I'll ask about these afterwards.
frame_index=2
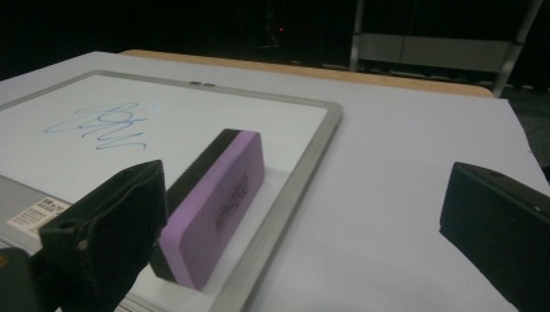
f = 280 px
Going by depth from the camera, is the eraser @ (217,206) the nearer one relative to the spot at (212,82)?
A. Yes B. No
A.
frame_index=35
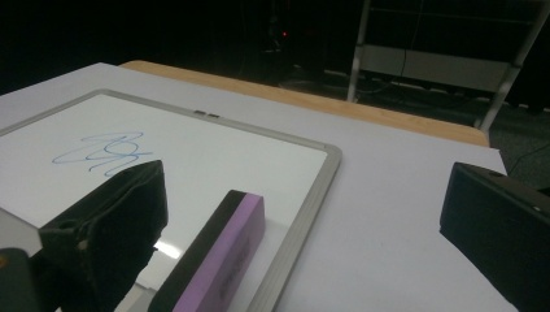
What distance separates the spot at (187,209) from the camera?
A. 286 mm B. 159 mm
A.
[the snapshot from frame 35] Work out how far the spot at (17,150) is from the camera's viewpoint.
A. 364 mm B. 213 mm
A.
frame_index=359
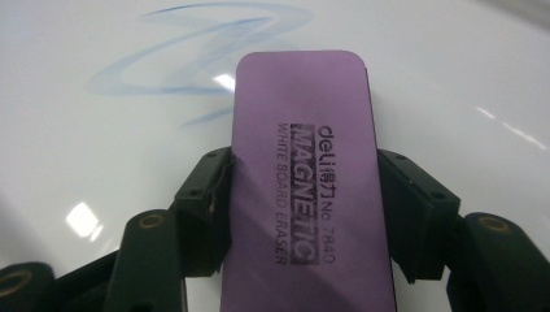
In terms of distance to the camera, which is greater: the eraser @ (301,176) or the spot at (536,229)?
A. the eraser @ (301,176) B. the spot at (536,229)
B.
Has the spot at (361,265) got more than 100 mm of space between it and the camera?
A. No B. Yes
A.
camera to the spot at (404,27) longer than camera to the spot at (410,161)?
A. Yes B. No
A.
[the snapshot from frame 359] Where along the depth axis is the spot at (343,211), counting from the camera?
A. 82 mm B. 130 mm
A.
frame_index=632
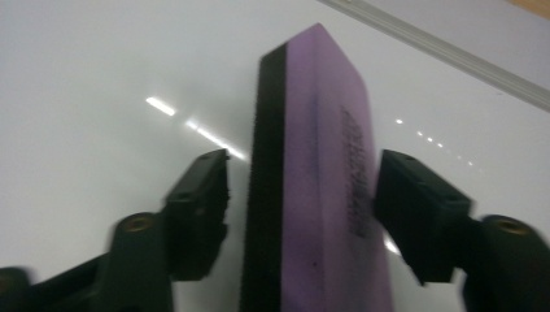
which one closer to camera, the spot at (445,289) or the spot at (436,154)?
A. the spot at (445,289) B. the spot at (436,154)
A.
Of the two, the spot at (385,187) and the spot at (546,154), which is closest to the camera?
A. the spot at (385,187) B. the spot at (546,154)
A.
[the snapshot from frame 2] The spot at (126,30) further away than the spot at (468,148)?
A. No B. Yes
B.
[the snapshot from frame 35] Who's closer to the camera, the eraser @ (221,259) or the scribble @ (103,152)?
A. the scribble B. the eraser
B.
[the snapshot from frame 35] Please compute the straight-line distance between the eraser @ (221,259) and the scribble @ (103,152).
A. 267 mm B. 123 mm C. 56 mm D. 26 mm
A.
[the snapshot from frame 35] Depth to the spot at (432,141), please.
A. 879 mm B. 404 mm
B.
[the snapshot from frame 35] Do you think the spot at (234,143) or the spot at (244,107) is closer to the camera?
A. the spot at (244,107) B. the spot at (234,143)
B.
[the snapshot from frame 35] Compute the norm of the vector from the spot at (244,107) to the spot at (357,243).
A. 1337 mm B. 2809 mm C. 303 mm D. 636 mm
C.
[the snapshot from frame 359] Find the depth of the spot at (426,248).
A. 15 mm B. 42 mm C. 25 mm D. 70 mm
D.
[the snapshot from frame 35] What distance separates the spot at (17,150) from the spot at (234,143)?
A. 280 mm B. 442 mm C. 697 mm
A.
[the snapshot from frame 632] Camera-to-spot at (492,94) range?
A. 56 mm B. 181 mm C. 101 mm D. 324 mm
B.
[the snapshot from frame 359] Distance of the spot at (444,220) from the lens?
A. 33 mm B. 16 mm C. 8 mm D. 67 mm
D.
